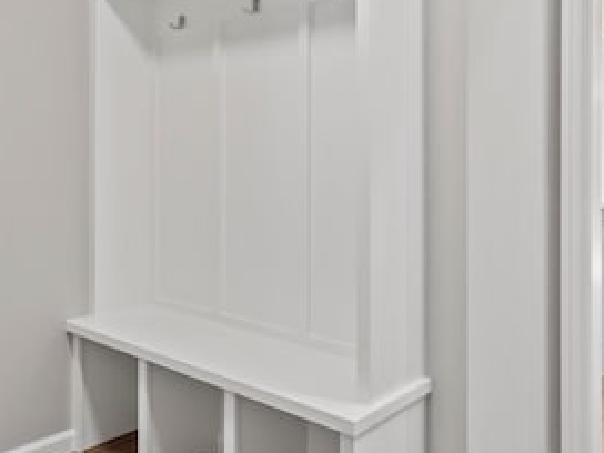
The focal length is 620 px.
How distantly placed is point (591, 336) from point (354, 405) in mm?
1148

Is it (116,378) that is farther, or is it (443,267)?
(116,378)

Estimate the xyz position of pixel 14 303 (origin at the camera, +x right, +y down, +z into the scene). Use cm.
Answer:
(-108, 29, 221)

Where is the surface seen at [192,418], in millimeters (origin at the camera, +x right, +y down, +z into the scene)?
(-436, 730, 2413)

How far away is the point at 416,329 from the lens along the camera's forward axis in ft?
6.47

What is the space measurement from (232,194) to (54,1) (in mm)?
1023

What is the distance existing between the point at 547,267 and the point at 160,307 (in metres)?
1.48

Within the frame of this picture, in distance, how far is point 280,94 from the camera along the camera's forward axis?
7.29 feet

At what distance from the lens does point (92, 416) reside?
8.20 feet

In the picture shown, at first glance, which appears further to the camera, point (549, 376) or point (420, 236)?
point (549, 376)

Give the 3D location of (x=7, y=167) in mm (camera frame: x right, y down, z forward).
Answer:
(-1090, -214, 2137)

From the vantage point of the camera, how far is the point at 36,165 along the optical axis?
223 cm

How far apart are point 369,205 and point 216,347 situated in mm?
803

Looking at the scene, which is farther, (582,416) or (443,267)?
(582,416)

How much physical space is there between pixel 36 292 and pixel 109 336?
35 centimetres

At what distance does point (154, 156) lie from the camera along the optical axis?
2580 millimetres

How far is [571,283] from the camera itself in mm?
2430

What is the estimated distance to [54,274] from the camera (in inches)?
92.0

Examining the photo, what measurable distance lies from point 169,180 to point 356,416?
128 centimetres

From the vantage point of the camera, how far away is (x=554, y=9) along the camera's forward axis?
2.36 meters

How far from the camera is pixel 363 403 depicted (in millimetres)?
1761
